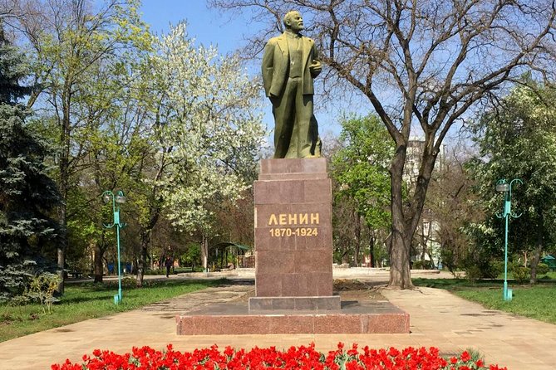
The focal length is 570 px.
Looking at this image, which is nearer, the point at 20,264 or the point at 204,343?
the point at 204,343

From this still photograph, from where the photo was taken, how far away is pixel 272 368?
16.1 feet

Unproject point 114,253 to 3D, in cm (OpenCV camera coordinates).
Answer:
(-1302, 545, 4544)

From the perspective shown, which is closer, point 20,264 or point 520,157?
point 20,264

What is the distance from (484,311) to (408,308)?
75.9 inches

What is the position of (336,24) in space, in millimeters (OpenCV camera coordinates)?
(1997, -5520, 19609)

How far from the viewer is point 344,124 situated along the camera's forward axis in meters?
39.9

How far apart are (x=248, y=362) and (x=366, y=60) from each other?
49.2ft

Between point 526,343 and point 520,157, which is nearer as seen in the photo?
point 526,343

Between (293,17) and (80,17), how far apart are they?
1601 cm

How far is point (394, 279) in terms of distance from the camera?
21.0m

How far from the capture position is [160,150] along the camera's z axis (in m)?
26.2

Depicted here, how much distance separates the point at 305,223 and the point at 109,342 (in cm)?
379

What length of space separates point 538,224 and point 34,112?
2011 cm

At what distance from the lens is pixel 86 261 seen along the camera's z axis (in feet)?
157

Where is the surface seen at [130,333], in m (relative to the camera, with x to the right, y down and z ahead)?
(-2.73, 2.77, 10.62)

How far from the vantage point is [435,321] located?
12.1 m

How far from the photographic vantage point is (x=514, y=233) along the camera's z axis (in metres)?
25.0

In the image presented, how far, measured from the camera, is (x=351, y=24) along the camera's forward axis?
64.2ft

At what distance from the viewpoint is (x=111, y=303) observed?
17688 mm

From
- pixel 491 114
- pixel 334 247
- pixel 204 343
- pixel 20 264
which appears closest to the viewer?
pixel 204 343

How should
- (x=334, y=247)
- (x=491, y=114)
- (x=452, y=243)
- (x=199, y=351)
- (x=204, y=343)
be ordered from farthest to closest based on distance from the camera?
1. (x=334, y=247)
2. (x=452, y=243)
3. (x=491, y=114)
4. (x=204, y=343)
5. (x=199, y=351)

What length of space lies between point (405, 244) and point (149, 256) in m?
35.1
